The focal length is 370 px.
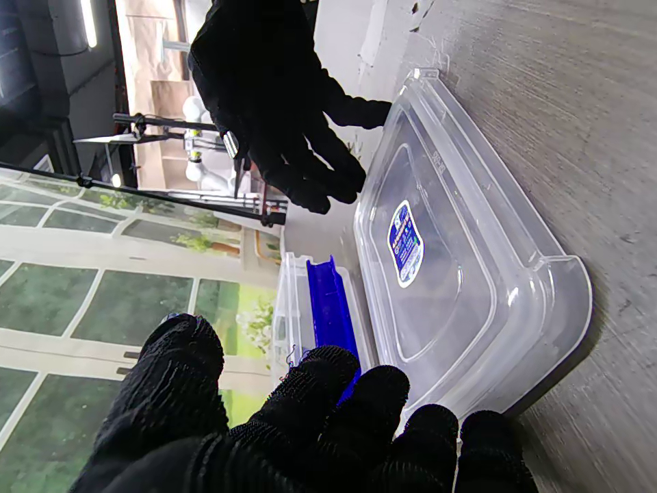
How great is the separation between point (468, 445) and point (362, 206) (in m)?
0.23

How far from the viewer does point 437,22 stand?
0.24 m

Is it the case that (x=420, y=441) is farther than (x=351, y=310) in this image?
No

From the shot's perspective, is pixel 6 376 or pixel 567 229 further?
pixel 6 376

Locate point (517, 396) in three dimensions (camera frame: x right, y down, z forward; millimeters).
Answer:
(68, 55, 140)

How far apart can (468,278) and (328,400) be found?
0.332 feet

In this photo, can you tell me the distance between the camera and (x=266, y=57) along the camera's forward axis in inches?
10.46

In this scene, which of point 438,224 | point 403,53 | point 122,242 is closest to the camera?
point 438,224

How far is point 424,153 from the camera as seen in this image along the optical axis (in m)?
0.23

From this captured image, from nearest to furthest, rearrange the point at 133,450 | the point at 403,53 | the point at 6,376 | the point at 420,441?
the point at 133,450 → the point at 420,441 → the point at 403,53 → the point at 6,376

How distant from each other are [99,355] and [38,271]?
0.891 ft

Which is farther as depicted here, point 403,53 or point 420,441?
point 403,53

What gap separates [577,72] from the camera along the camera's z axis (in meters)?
0.14

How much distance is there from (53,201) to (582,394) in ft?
3.80

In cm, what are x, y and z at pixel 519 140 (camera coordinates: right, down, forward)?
(7.6, -4.2, 15.8)

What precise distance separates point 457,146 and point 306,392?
14.4cm

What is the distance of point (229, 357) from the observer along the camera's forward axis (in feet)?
2.30

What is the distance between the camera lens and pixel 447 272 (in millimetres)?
195

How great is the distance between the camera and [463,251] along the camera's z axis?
0.597ft

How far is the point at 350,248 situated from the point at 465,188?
19.7cm

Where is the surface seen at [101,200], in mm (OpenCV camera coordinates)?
(-640, -130, 1008)

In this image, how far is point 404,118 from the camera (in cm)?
26.1

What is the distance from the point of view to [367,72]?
1.219 ft
